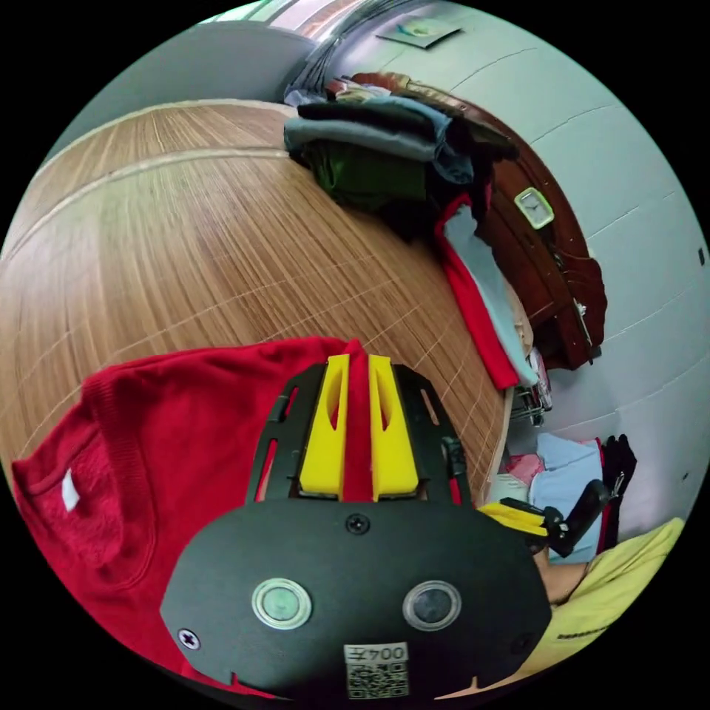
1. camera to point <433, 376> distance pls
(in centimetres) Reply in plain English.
Point <433, 376> is at a depth of 29.7 cm.
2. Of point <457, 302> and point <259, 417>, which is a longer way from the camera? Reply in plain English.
Seen from the camera, of point <457, 302> and point <259, 417> the further one is point <457, 302>.
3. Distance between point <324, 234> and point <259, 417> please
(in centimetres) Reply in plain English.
The distance of point <324, 234> from point <259, 417> is about 27.2 cm.
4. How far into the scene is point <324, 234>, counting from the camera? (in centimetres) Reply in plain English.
Looking through the camera, point <324, 234> is about 28.1 cm away.
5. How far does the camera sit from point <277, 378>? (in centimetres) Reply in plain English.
Point <277, 378> has a depth from the camera of 16.2 cm.
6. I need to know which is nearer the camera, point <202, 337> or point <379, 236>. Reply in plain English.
Depth-wise, of point <202, 337> and point <379, 236>, the nearer is point <202, 337>.
